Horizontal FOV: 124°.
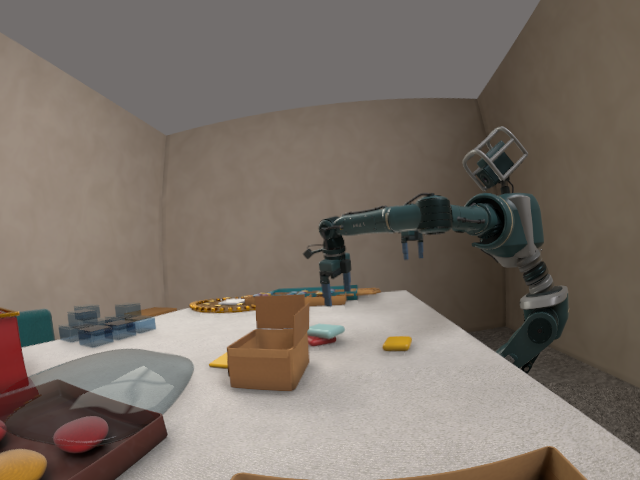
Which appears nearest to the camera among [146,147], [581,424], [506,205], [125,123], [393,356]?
[581,424]

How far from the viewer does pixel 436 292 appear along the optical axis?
3237mm

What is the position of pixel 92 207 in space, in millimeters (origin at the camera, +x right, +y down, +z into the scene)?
(-2419, -345, 2485)

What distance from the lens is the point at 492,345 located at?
8.275 feet

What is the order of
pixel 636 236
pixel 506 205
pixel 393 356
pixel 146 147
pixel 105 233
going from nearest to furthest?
1. pixel 393 356
2. pixel 506 205
3. pixel 636 236
4. pixel 105 233
5. pixel 146 147

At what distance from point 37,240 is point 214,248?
2194 mm

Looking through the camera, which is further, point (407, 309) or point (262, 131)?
point (262, 131)

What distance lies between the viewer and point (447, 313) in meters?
3.201

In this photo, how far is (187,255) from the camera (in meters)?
3.688

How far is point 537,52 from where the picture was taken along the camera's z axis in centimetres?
175.1

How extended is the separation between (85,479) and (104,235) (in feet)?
10.792

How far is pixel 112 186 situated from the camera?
110.18 inches

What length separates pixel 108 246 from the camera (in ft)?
8.908

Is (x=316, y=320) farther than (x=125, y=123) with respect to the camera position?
No

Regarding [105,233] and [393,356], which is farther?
[105,233]

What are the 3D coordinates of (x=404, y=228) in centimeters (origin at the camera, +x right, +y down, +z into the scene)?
(19.9, -2.7, 67.7)

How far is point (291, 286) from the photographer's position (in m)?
3.471

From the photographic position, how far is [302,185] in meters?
3.532

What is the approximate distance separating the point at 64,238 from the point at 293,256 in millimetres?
2560

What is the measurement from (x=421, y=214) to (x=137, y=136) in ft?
12.793

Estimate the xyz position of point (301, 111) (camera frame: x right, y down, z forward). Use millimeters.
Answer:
(-241, -1673, 3602)

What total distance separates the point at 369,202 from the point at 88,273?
3231 mm

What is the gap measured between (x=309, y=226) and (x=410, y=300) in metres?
2.067
